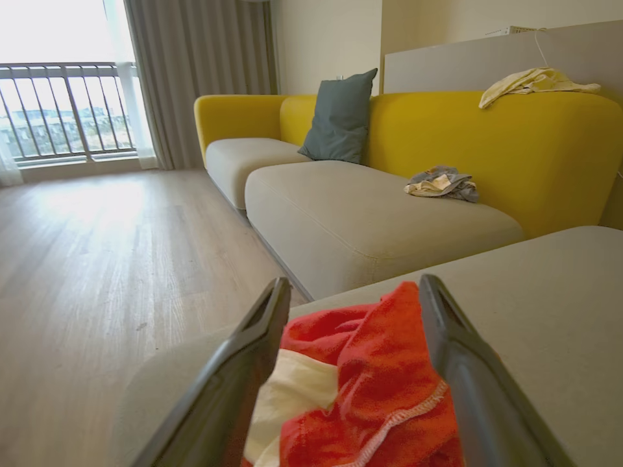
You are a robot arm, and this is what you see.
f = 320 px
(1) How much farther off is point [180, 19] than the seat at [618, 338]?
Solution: Roughly 2.47 m
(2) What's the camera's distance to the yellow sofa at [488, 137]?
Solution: Roughly 0.93 m
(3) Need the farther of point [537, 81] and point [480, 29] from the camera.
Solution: Point [480, 29]
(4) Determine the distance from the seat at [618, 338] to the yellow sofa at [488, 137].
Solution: Roughly 0.73 m
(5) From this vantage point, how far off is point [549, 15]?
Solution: Roughly 1.12 m
